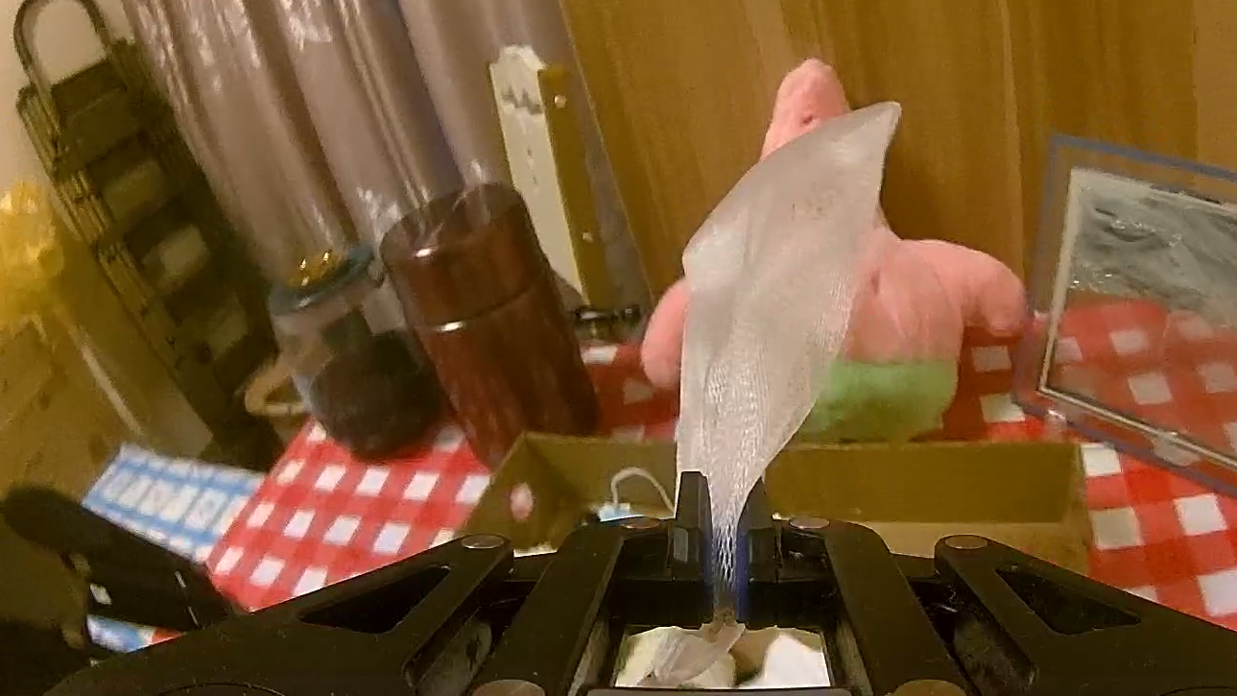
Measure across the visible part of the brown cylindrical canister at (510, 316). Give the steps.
Actual size ~ 10.2 cm
Edge pixels: (426, 351), (558, 297)
Apparent size = sqrt((558 - 426)**2 + (351 - 297)**2) = 143 px
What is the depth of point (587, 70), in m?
0.50
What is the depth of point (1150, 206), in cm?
34.2
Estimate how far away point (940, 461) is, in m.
0.36
